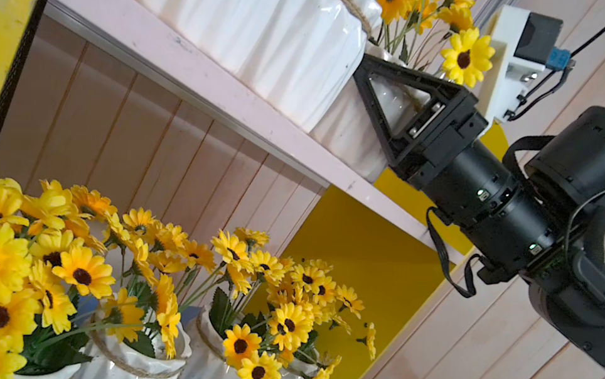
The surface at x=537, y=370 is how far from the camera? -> roughly 0.734 metres
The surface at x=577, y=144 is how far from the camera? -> roughly 0.353 metres
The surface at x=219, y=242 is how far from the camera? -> roughly 0.289 metres
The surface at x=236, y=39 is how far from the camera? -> roughly 0.208 metres
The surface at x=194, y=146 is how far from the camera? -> roughly 0.633 metres
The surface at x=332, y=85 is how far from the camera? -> roughly 0.282 metres
